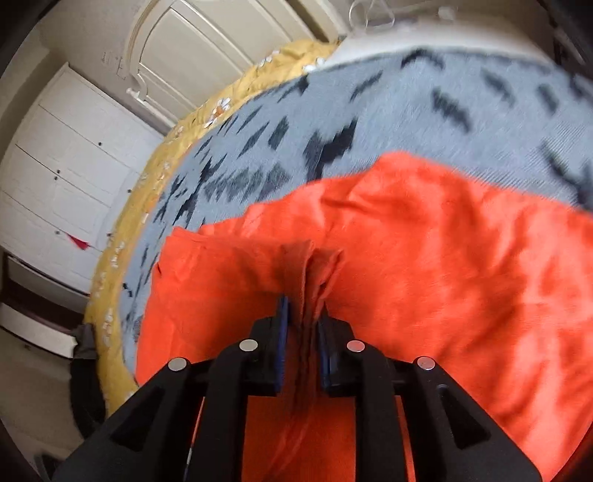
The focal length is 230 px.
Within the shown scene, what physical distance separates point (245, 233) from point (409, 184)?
13.0 centimetres

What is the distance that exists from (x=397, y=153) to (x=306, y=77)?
0.317 metres

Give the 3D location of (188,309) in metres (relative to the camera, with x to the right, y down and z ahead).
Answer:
(-0.095, 0.055, 0.178)

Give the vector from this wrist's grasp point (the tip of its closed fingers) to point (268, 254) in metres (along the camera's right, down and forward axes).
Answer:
(-0.021, -0.031, 0.023)

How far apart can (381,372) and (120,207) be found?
230.9 centimetres

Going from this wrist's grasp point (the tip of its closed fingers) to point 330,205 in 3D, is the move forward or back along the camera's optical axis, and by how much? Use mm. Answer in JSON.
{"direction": "forward", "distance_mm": 27}

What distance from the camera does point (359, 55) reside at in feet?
1.113

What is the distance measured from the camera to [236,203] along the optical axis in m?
0.246

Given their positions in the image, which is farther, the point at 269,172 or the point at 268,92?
the point at 268,92

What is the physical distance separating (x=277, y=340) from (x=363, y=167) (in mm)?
138

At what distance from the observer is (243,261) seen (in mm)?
162

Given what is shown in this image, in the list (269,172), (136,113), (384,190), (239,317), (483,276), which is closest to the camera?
(483,276)

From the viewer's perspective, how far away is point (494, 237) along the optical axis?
0.083 metres

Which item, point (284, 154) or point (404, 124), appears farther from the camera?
point (284, 154)

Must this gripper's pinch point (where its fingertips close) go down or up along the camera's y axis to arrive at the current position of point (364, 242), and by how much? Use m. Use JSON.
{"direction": "up", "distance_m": 0.039}

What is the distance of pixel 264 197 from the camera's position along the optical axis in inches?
8.60

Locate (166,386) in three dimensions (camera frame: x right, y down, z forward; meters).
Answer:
(-0.041, 0.044, 0.053)

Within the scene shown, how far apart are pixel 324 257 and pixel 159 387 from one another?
0.100 metres

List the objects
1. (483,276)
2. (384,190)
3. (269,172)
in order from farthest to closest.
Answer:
(269,172) > (384,190) > (483,276)

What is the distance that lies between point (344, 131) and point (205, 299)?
19.1 cm

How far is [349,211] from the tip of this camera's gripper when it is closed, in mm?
69

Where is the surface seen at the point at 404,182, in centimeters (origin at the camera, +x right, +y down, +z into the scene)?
(6.3, -3.8, 12.2)

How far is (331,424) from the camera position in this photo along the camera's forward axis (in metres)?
0.090

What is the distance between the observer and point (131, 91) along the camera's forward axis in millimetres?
1090

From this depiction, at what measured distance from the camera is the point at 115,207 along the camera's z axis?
5.184 feet

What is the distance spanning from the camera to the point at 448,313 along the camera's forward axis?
0.086m

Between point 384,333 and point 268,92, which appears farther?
point 268,92
